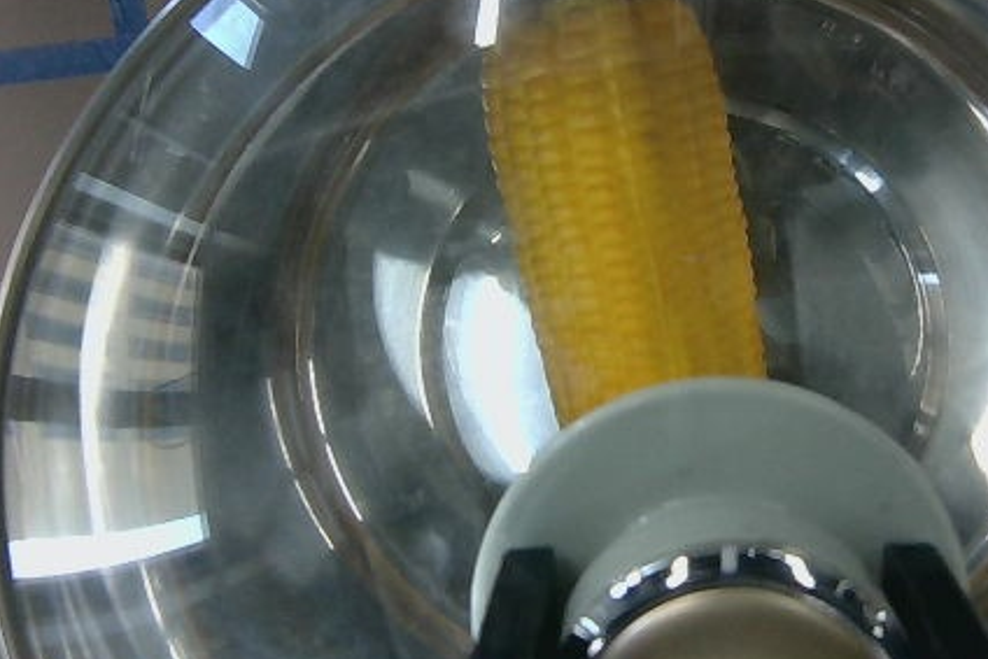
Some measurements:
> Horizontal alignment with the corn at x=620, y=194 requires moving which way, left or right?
Left, as far as I can tell.
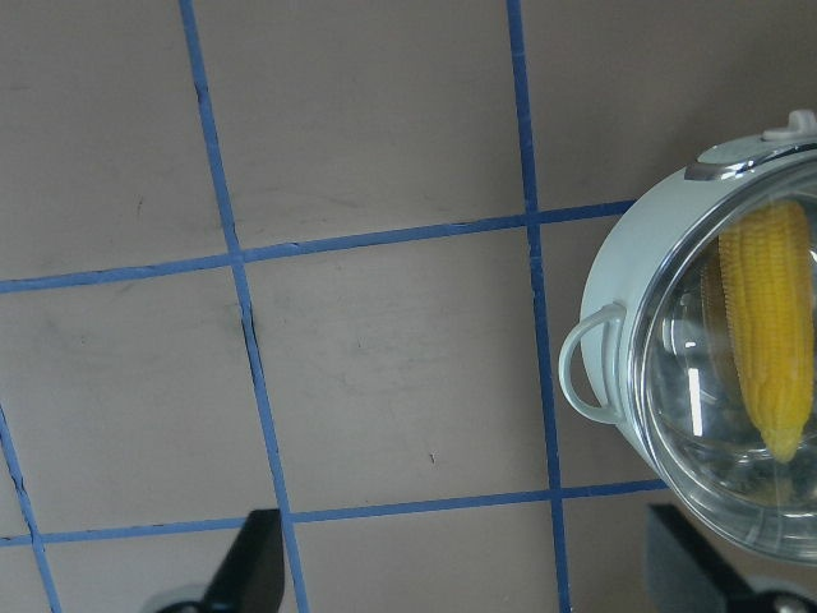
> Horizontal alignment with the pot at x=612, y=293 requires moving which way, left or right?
Right, as far as I can tell.
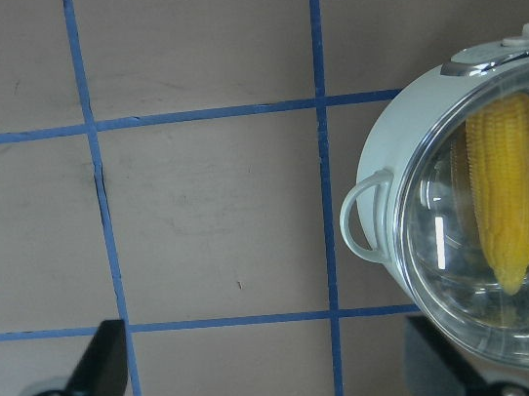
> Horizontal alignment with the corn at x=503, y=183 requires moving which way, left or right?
Right, as far as I can tell.
